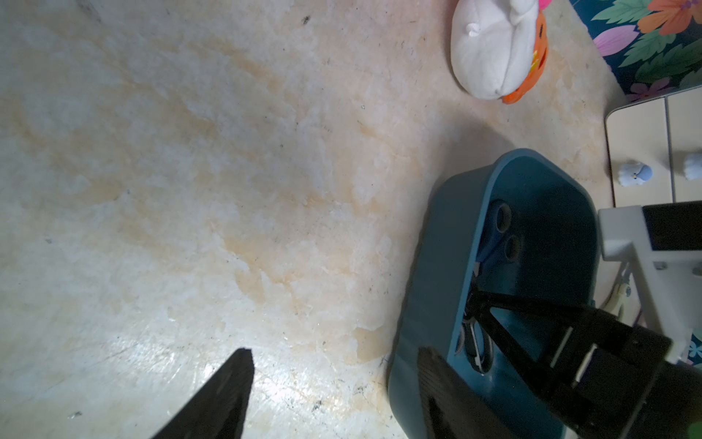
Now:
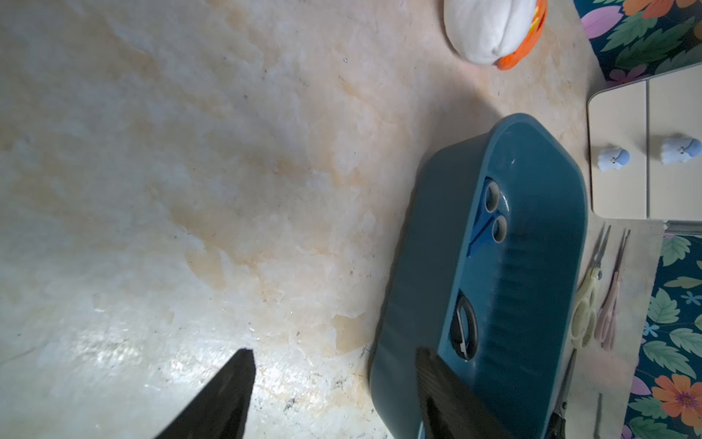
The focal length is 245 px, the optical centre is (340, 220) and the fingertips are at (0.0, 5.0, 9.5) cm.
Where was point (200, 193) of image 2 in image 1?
[246, 225]
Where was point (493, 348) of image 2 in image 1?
[509, 363]
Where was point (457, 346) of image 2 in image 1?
[472, 360]
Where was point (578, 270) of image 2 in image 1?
[594, 285]
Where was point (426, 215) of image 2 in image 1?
[437, 238]
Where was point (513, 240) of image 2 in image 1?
[527, 258]
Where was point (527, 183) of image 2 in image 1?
[536, 205]
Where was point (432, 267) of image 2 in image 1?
[442, 287]
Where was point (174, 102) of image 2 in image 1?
[228, 155]
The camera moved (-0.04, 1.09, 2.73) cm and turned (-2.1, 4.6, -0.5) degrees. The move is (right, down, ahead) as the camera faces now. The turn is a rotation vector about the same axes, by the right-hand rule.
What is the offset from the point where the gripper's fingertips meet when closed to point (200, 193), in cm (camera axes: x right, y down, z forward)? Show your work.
In image 1: (246, 225)
Lens distortion: small
Without the rotation = (246, 225) rotated by (2.1, -4.6, 0.5) degrees = (223, 215)
Shift in x = 223 − 200 = 23 px
Pixels from centre = 223 − 340 = -117 px
Depth = (focal length × move right − pixels from centre × move ahead) ÷ shift = (245 × (-0.04) − (-117) × 2.73) ÷ 23 = (-9.8 − (-319.41)) ÷ 23 = 309.61 ÷ 23 = 13.5 cm
Right of the camera = (x − centre x) × depth ÷ focal length = (200 − 340) × 13.5 ÷ 245 = -7.7 cm
Down from the camera = (y − centre y) × depth ÷ focal length = (193 − 220) × 13.5 ÷ 245 = -1.5 cm
Offset = (right, down, depth) − fingertips = (-7.7, -1.5, 13.5) − (0.0, 5.0, 9.5) = (-7.7, -6.5, 4.0) cm
Between the fingers? no
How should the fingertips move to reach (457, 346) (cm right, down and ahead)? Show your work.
In image 1: (472, 360)
Lens distortion: small
Without the rotation = (472, 360) rotated by (2.1, -4.6, 0.5) degrees = (444, 344)
Shift in x = 444 − 457 = -13 px
Pixels from centre = 444 − 340 = 104 px
Depth = (focal length × move right − pixels from centre × move ahead) ÷ shift = (245 × (-0.04) − 104 × 2.73) ÷ (-13) = (-9.8 − 283.92) ÷ (-13) = -293.72 ÷ (-13) = 22.6 cm
Right of the camera ≈ 10.9 cm
Down from the camera ≈ 11.0 cm
Offset = (right, down, depth) − fingertips = (10.9, 11.0, 22.6) − (0.0, 5.0, 9.5) = (10.9, 6.0, 13.1) cm
Between the fingers? no
